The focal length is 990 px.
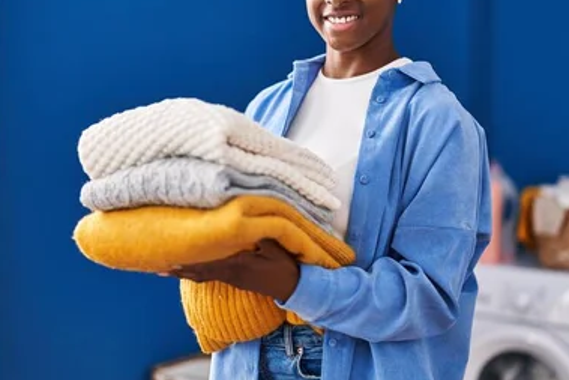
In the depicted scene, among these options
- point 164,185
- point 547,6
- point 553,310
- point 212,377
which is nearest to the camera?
point 164,185

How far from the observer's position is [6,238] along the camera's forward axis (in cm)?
223

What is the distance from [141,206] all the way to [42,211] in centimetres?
133

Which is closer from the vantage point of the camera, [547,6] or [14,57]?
[14,57]

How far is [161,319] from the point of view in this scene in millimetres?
2676

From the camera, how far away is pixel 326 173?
3.79 feet

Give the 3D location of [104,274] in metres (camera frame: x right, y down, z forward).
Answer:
(-0.45, 0.21, 2.50)

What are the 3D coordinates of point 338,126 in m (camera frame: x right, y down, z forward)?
(0.07, -0.08, 1.26)

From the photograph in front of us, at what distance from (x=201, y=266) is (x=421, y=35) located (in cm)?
249

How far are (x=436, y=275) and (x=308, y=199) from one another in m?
0.17

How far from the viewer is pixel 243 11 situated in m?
2.86

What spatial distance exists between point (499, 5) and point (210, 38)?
44.9 inches

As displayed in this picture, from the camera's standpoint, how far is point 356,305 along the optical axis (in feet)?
3.56

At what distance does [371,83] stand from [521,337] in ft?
5.56

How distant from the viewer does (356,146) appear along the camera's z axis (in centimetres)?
122

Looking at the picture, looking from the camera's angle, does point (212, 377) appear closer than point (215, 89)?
Yes

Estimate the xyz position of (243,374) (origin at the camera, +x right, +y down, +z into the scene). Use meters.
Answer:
(-0.05, 0.23, 1.23)

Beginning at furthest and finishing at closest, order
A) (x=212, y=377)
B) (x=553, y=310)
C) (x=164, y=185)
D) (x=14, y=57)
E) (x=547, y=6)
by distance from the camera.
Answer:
(x=547, y=6) > (x=553, y=310) > (x=14, y=57) > (x=212, y=377) > (x=164, y=185)

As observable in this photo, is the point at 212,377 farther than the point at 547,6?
No

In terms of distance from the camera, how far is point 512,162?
3353mm

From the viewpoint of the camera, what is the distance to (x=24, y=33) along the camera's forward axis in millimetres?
2244

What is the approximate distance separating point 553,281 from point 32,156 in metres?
1.44

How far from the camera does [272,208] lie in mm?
1048
